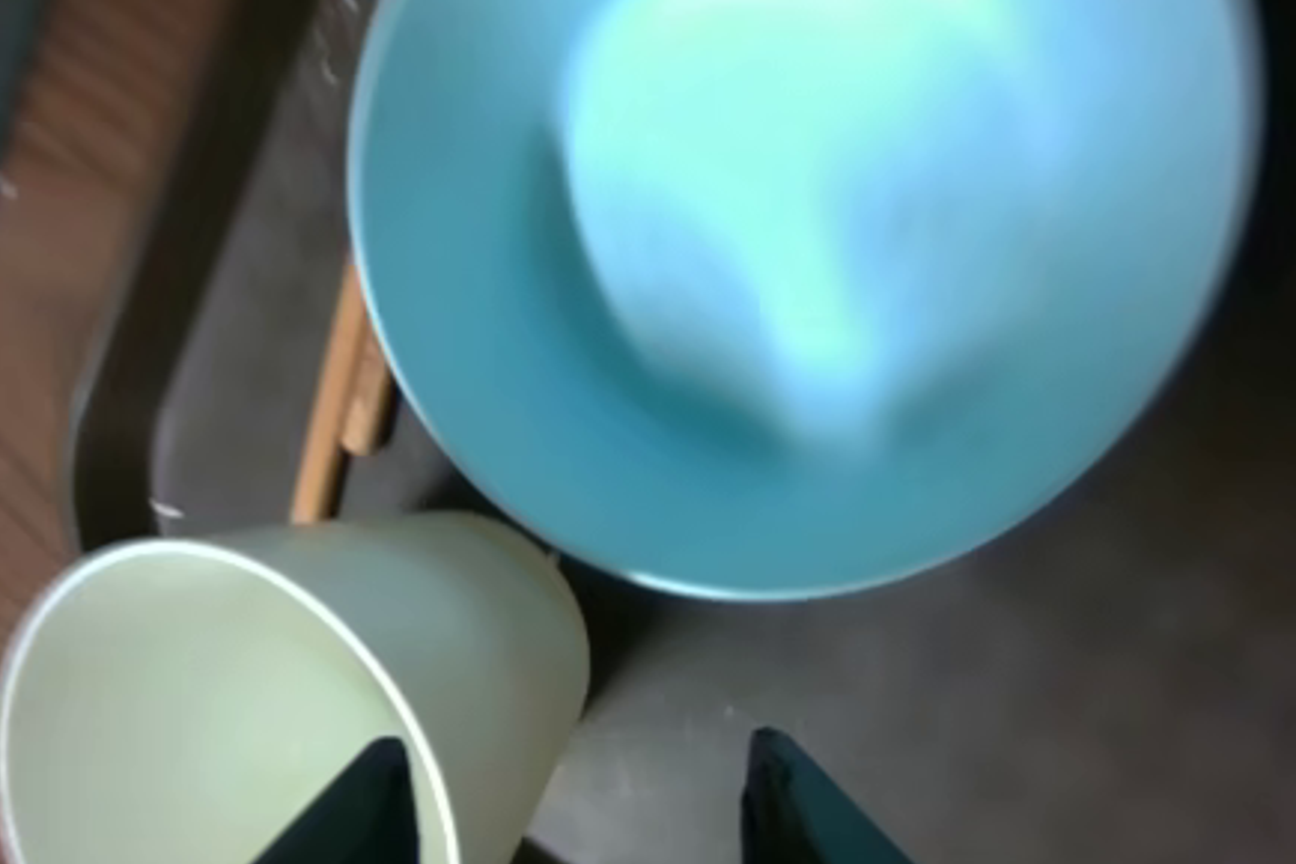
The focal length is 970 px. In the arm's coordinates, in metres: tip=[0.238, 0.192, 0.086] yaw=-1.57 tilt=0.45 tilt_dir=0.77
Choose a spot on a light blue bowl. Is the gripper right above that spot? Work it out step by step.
Light blue bowl: at (725, 513)
Where the gripper would land: (722, 597)
Error right in the picture ~ 0.005 m
Error up in the picture ~ 0.020 m
Picture right, in the arm's axes = (cos(yaw), sin(yaw)) = (cos(-1.57), sin(-1.57)) = (0.001, -1.000)
Picture up, in the arm's axes = (-sin(yaw), cos(yaw)) = (1.000, 0.001)
Move = error right * picture right + error up * picture up = 0.005 * (0.001, -1.000) + 0.020 * (1.000, 0.001) = (0.020, -0.005) m
Target = tip + move = (0.238, 0.192) + (0.020, -0.005) = (0.258, 0.187) m
Length of the move = sqrt(0.020**2 + (-0.005)**2) = 0.021 m
Lined up (within 0.02 m)? 0.021 >= 0.02, so no
